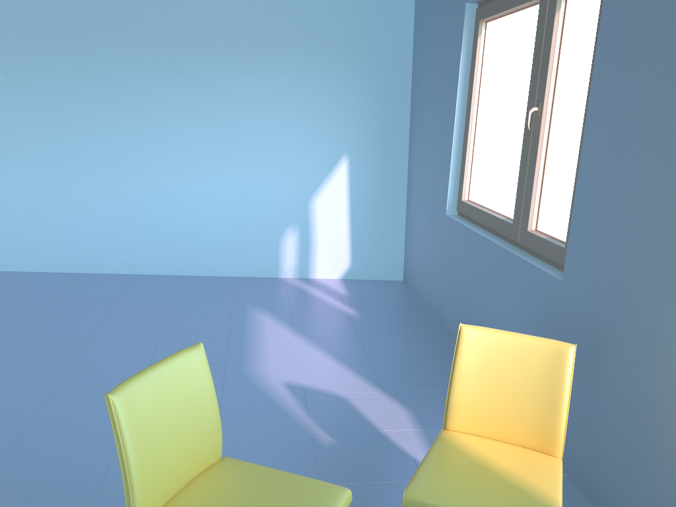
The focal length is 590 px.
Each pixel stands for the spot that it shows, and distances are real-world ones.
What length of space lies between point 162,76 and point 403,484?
11.3ft

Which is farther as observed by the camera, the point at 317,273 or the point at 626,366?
the point at 317,273

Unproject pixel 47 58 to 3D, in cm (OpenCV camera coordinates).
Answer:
(-210, -141, 423)

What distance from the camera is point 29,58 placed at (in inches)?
166

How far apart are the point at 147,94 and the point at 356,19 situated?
1687 millimetres

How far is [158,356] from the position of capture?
3.13m

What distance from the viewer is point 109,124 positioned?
4.34m

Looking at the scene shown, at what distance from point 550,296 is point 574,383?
0.37 m

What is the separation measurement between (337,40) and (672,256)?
338 cm

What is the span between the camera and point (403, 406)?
2.74 m

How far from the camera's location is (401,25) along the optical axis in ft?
15.0

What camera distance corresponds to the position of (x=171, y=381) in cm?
147

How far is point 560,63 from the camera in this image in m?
2.57

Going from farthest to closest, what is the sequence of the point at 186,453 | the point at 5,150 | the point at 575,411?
1. the point at 5,150
2. the point at 575,411
3. the point at 186,453

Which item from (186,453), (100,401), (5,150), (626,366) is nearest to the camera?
(186,453)

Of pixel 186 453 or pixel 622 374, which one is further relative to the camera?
pixel 622 374

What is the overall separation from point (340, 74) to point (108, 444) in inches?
127

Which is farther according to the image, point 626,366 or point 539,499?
point 626,366

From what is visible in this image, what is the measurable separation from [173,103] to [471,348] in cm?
337

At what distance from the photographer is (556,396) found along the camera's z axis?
1.70 metres

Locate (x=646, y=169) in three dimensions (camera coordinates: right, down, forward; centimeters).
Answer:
(97, -26, 184)

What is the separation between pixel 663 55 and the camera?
1.77 m

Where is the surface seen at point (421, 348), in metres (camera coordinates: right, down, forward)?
(0.49, 0.55, 3.43)
